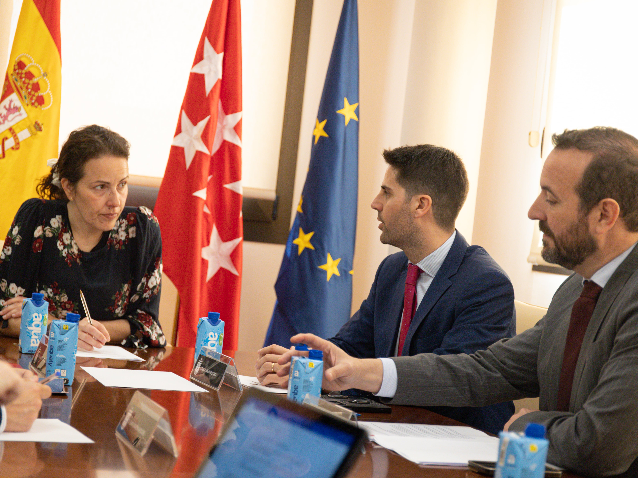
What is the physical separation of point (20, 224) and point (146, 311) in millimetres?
607

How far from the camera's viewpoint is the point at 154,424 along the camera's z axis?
1.08m

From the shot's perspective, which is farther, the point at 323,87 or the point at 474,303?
the point at 323,87

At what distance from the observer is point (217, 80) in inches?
141

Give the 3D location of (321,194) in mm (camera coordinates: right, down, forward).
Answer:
(12, -261, 3702)

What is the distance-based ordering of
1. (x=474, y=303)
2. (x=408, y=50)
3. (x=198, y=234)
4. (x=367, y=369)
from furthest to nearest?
(x=408, y=50), (x=198, y=234), (x=474, y=303), (x=367, y=369)

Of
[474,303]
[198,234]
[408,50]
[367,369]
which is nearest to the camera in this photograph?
[367,369]

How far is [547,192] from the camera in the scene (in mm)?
1583

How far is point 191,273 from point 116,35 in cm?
152

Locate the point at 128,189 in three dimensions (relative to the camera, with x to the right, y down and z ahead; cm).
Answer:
(-113, -30, 374)

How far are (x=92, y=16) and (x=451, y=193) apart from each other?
2510 millimetres

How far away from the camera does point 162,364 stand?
197cm

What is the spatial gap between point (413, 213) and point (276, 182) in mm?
1895

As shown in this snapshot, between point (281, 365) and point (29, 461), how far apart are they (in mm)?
847

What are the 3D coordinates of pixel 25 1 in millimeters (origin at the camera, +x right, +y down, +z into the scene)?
(-1566, -1268, 3356)

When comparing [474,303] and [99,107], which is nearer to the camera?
[474,303]

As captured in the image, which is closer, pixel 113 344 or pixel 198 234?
pixel 113 344

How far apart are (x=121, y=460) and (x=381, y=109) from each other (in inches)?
137

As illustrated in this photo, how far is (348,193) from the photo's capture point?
3.77 metres

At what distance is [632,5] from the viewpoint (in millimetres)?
3352

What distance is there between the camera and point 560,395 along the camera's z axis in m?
1.53

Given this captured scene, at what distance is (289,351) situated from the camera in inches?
67.3

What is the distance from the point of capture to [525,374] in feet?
5.71
